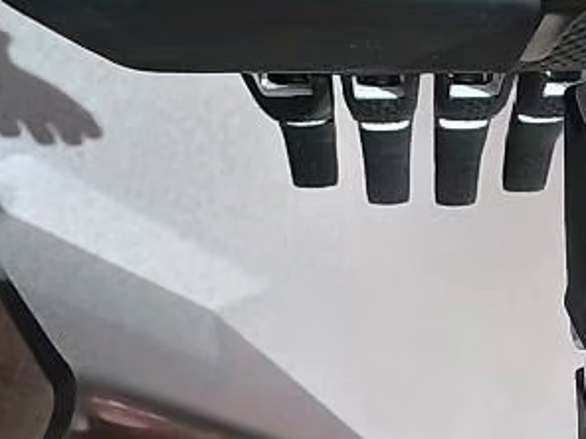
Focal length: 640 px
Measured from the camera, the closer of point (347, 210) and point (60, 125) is point (60, 125).
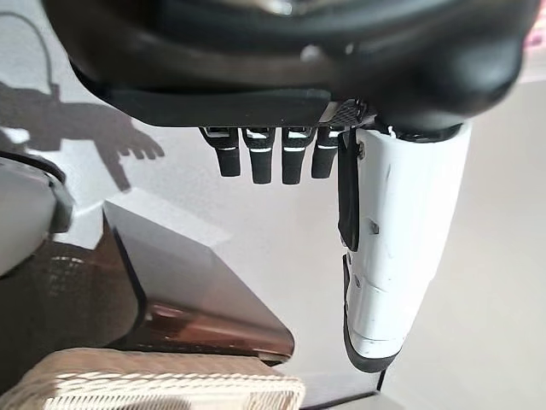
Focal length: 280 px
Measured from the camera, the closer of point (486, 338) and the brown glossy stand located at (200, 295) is the brown glossy stand located at (200, 295).
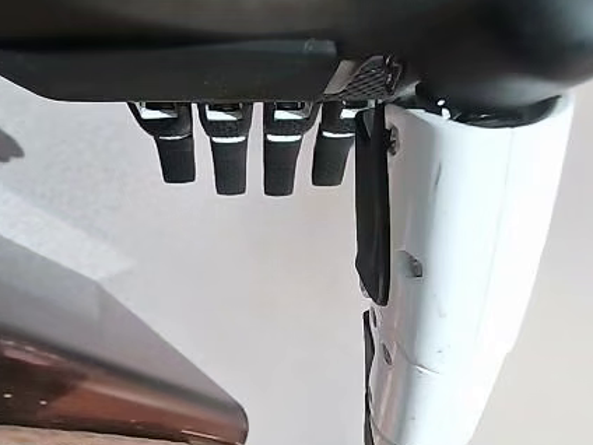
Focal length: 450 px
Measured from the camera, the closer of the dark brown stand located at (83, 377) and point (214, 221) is the dark brown stand located at (83, 377).
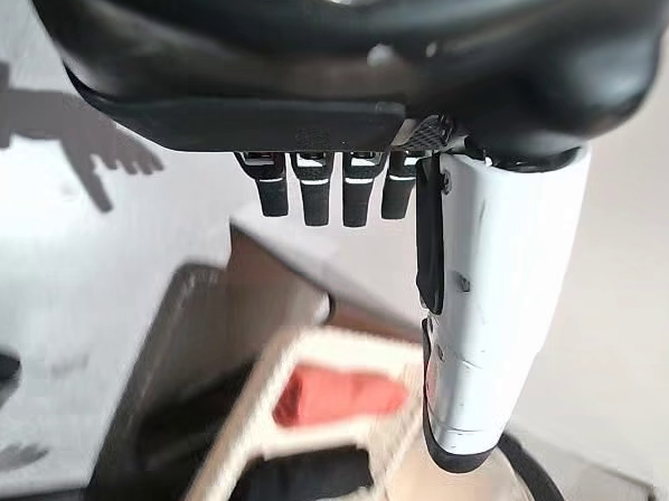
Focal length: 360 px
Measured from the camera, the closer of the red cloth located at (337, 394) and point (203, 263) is the red cloth located at (337, 394).
